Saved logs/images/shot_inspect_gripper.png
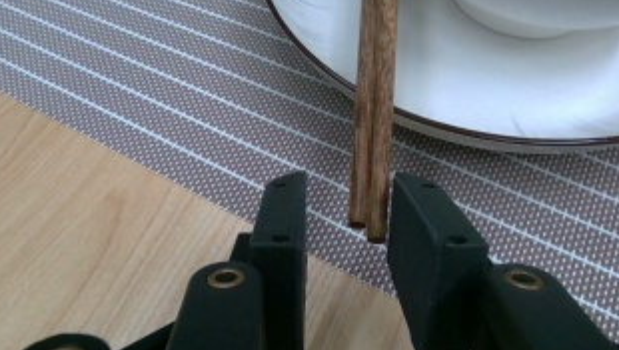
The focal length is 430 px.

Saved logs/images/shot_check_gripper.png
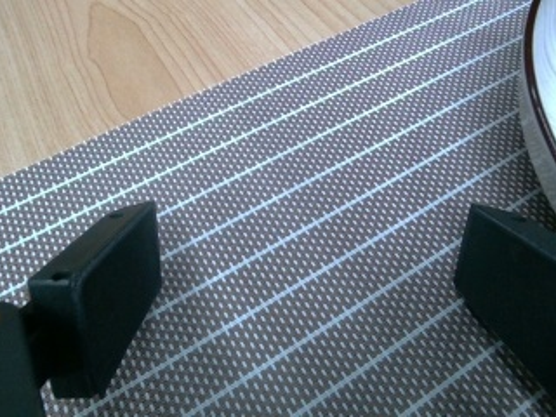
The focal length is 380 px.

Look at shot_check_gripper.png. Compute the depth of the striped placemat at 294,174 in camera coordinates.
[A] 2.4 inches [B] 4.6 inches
[B]
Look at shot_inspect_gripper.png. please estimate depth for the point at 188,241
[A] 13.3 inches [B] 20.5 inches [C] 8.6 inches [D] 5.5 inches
[D]
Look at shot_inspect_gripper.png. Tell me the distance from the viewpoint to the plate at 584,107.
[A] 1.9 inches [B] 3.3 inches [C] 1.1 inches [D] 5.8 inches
[D]
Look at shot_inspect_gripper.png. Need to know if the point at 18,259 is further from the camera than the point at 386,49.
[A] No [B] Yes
[B]
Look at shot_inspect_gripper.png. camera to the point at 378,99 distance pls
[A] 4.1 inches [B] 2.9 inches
[A]
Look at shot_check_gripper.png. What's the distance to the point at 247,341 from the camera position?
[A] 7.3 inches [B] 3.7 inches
[B]
